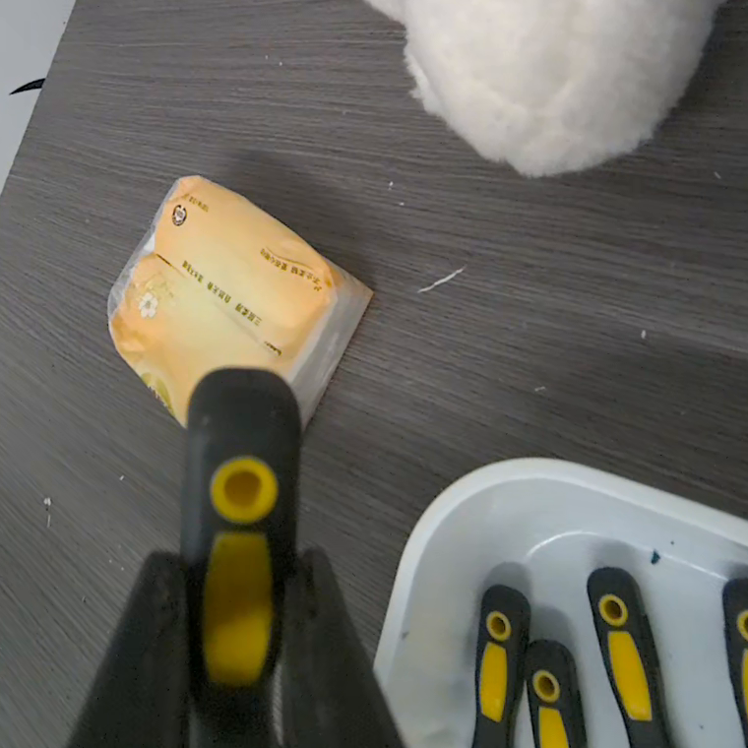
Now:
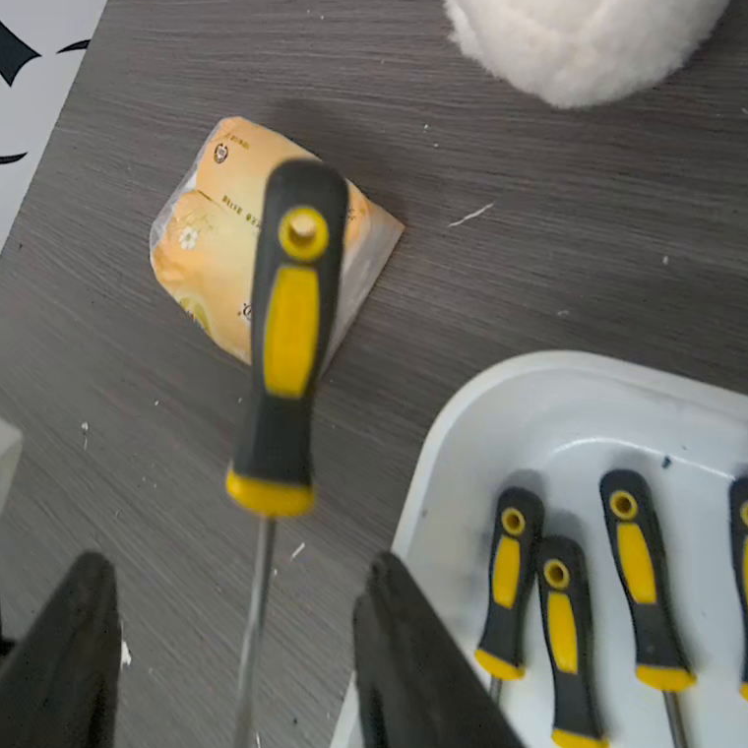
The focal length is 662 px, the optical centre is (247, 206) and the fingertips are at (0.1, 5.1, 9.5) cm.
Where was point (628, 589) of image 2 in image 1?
[621, 702]
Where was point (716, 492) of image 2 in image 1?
[708, 592]
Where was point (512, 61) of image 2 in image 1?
[478, 131]
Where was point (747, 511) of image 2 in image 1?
[743, 620]
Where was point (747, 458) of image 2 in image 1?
[739, 558]
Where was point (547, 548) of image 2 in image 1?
[535, 656]
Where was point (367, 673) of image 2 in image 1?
out of view
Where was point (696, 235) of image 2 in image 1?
[674, 308]
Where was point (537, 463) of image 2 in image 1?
[520, 556]
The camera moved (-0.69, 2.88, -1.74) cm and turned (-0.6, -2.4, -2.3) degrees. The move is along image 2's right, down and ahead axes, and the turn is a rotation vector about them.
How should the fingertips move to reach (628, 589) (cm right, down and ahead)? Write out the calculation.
Match in image 1: (621, 702)
Lens distortion: small
Corrected for the turn = (621, 702) rotated by (0.6, 2.4, 2.3) degrees = (635, 718)
Parallax in y = 718 - 589 = 129 px
Pixels from centre = 718 - 206 = 512 px
Depth = (focal length × move down - pixels from centre × move ahead) / parallax = (662 × 2.88 - 512 × (-1.74)) / 129 = (1906.56 - (-890.88)) / 129 = 2797.44 / 129 = 21.7 cm
Right of the camera ≈ 12.5 cm
Down from the camera ≈ 11.8 cm
From the fingertips = (right, down, depth) - fingertips = (12.5, 11.8, 21.7) - (0.1, 5.1, 9.5) = (12.4, 6.7, 12.2) cm
Between the fingers? no
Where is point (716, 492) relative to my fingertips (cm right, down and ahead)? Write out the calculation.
Match in image 1: (708, 592)
Lens distortion: small
Corrected for the turn = (708, 592) rotated by (0.6, 2.4, 2.3) degrees = (731, 613)
Parallax in y = 613 - 492 = 121 px
Pixels from centre = 613 - 206 = 407 px
Depth = (focal length × move down - pixels from centre × move ahead) / parallax = (662 × 2.88 - 407 × (-1.74)) / 121 = (1906.56 - (-708.18)) / 121 = 2614.74 / 121 = 21.6 cm
Right of the camera ≈ 15.3 cm
Down from the camera ≈ 8.8 cm
From the fingertips = (right, down, depth) - fingertips = (15.3, 8.8, 21.6) - (0.1, 5.1, 9.5) = (15.2, 3.7, 12.1) cm
Between the fingers? no
